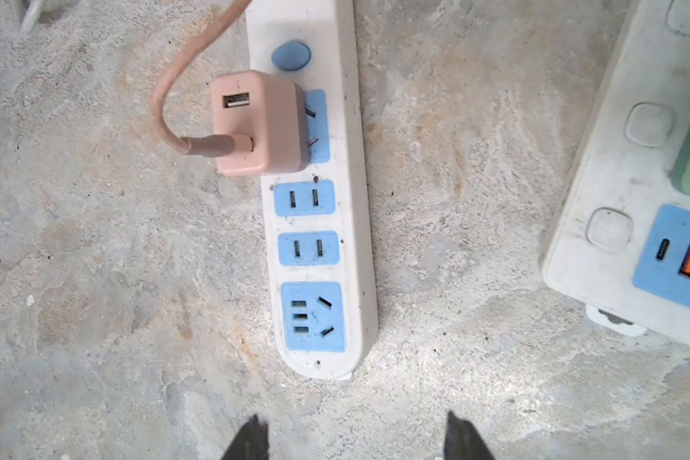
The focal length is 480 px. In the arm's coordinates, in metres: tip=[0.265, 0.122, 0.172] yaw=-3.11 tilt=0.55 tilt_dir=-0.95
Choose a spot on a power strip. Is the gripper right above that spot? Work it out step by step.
Power strip: pixel (326, 192)
Going straight down, the gripper lands at: (463, 269)
Offset right in the image ≈ -0.065 m
Offset up in the image ≈ 0.037 m
Image right, in the arm's axes = (cos(yaw), sin(yaw)) = (cos(-3.11), sin(-3.11)) = (-1.000, -0.032)
Image up, in the arm's axes = (-sin(yaw), cos(yaw)) = (0.032, -1.000)
Move = offset right × image right + offset up × image up = -0.065 × (-1.000, -0.032) + 0.037 × (0.032, -1.000) = (0.066, -0.035) m
New position = tip + move = (0.265, 0.122) + (0.066, -0.035) = (0.331, 0.087) m
Distance to move = √(0.066² + (-0.035)²) = 0.075 m
Lined up (within 0.02 m)? 0.075 ≥ 0.02, so no
